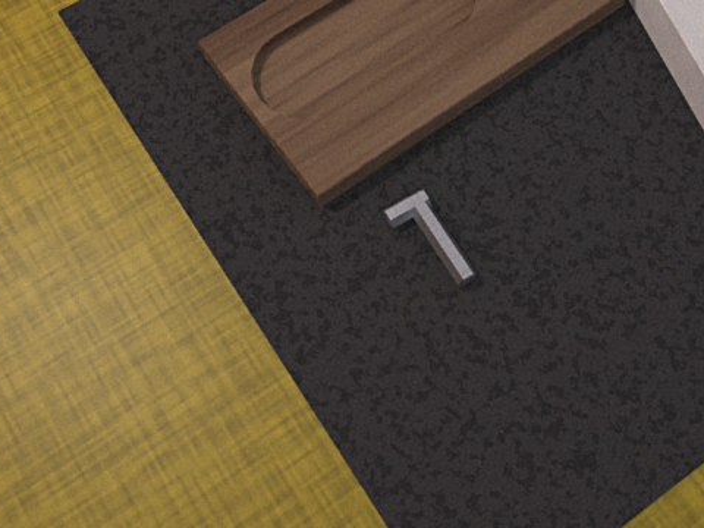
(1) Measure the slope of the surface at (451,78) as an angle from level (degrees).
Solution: 0 degrees
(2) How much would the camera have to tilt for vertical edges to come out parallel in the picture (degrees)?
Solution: 70 degrees
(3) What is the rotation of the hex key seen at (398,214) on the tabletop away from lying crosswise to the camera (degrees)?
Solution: 60 degrees
